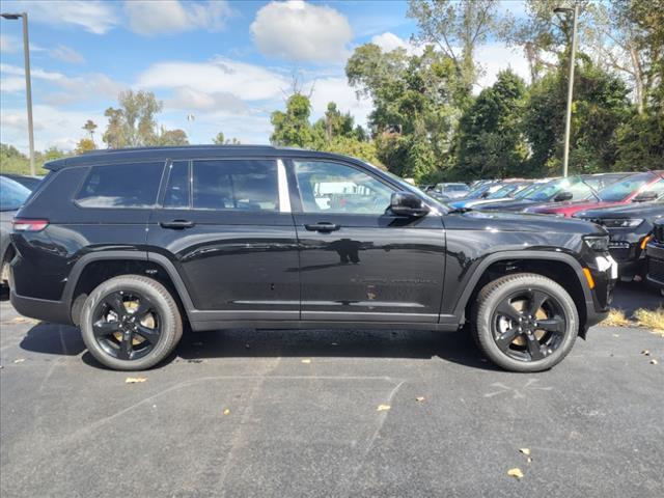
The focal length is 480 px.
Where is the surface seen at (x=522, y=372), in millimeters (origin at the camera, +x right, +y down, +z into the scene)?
(1538, 1001, 3916)

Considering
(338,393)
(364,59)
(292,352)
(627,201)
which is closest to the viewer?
(338,393)

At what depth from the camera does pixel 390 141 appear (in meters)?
42.6

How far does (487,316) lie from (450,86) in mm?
40788

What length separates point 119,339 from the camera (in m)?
4.14

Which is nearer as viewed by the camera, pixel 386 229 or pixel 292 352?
pixel 386 229

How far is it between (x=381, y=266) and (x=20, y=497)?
2.64 m

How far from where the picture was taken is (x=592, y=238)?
389 cm

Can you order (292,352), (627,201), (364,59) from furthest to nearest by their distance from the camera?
(364,59), (627,201), (292,352)

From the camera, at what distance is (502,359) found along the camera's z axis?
389cm

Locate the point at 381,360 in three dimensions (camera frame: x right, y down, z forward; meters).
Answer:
(0.43, 0.97, 4.23)

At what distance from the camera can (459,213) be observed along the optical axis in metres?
3.95

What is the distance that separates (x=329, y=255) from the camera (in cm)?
381

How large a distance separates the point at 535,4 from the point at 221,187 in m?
32.6

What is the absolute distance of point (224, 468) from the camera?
8.82 ft

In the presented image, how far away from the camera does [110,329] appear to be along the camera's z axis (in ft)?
13.2

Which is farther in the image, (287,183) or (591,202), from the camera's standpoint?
(591,202)

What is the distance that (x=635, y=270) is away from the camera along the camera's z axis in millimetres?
6242

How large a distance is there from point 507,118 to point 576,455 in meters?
31.0

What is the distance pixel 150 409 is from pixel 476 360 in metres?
2.67

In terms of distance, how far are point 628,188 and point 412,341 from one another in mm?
5237

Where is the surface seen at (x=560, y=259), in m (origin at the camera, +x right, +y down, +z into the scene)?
(1.79, 0.09, 3.80)

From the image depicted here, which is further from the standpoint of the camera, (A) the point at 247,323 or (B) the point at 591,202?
(B) the point at 591,202
